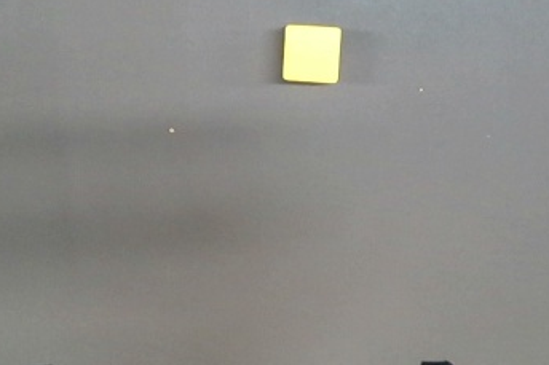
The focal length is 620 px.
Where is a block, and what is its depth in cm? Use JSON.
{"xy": [312, 53], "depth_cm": 56.1}
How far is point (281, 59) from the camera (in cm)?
59.4
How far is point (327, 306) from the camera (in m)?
0.639
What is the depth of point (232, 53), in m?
0.595
